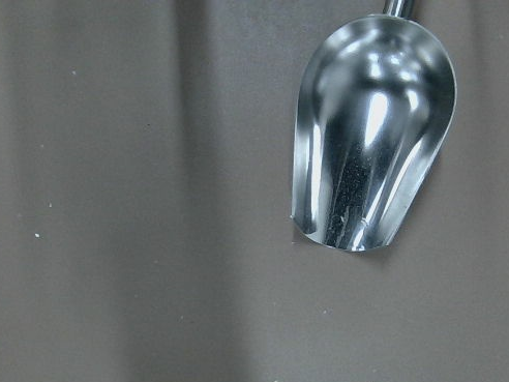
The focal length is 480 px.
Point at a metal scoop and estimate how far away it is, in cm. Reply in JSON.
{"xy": [379, 83], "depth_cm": 30.5}
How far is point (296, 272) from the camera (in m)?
0.337
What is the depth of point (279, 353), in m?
0.338
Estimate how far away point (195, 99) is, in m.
0.336
